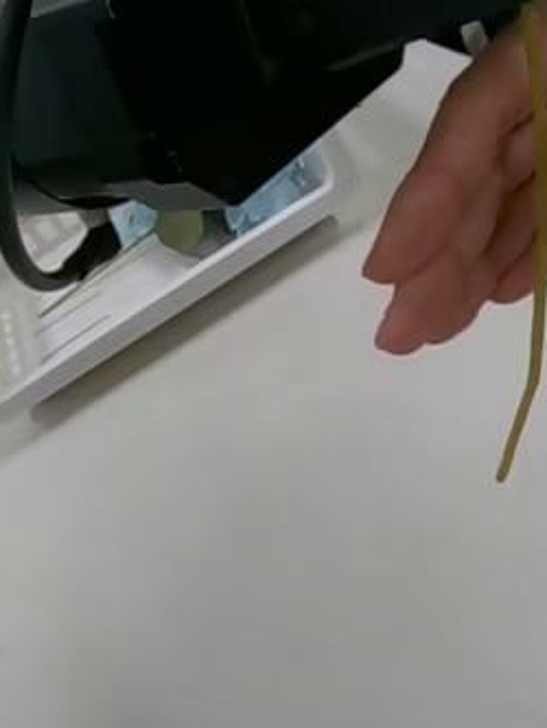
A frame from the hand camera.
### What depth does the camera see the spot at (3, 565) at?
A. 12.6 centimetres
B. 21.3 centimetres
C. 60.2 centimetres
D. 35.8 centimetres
C.

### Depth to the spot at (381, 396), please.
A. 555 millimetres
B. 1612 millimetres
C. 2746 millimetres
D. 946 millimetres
A.

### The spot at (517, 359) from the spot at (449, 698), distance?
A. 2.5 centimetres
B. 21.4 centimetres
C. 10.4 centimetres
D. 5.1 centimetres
B.

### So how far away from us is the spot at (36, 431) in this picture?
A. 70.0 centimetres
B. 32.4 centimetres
A.

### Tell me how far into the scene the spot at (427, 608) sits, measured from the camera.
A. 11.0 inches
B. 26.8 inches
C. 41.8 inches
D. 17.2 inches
D.

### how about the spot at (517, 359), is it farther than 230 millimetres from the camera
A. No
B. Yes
B.

